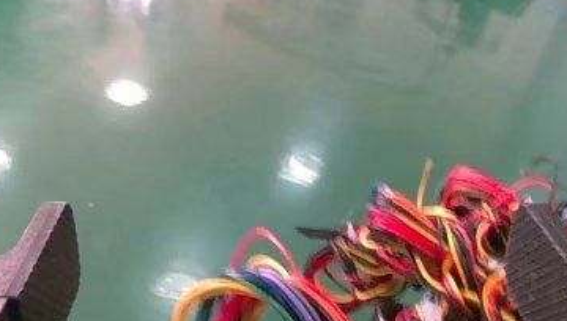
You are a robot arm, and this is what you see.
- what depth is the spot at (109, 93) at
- roughly 7.4 feet
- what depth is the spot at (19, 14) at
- roughly 8.5 feet
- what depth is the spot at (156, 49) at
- roughly 8.4 feet
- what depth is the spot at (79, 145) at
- roughly 6.5 feet
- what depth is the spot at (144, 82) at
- roughly 7.7 feet
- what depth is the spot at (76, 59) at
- roughly 7.8 feet
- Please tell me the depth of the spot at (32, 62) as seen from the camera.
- roughly 7.6 feet
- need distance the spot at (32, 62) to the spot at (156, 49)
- roughly 1.5 feet
